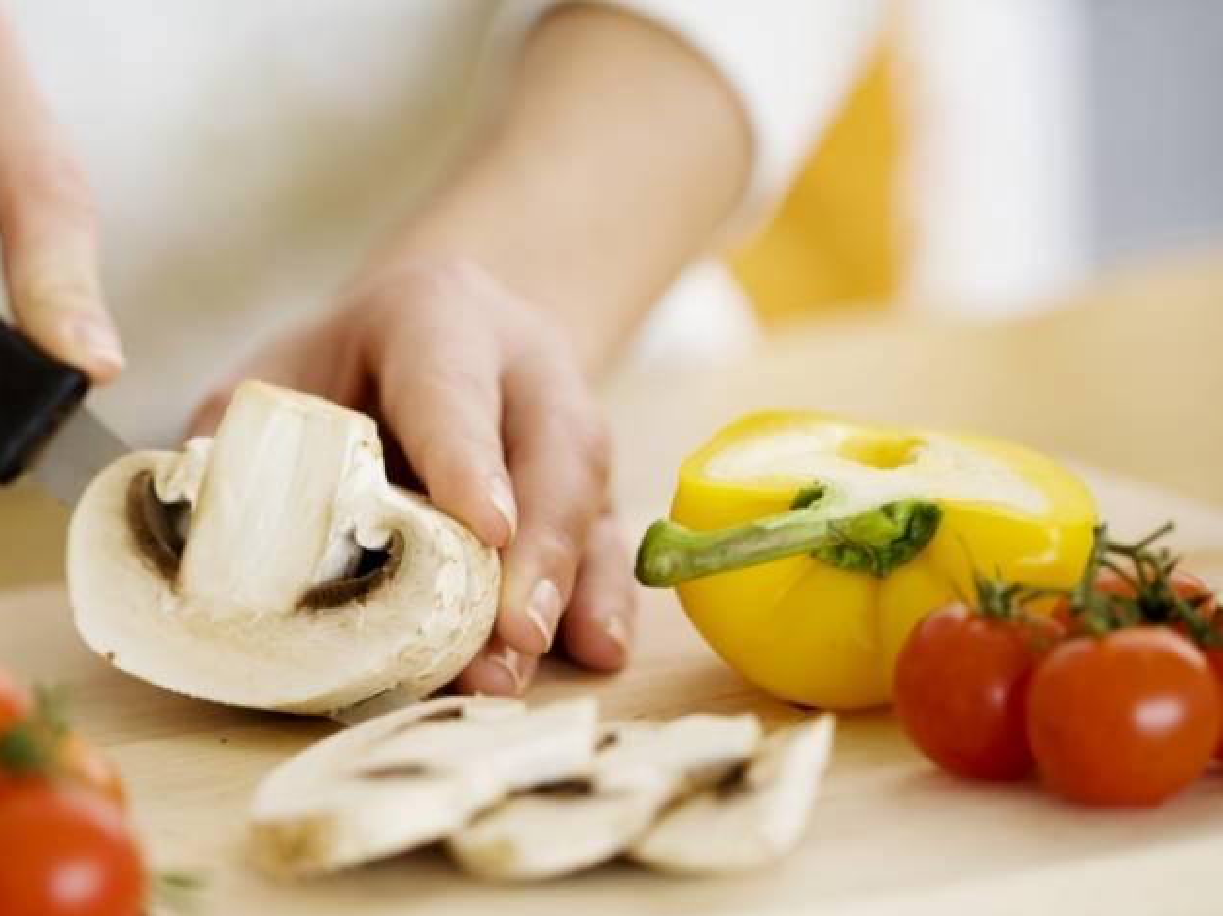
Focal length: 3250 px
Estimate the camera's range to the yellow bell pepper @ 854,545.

About 24.7 inches

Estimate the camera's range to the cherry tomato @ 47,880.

About 19.7 inches

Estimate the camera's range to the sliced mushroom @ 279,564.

About 24.7 inches

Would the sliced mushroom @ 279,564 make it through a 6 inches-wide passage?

Yes

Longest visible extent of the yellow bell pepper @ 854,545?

About 3.5 inches

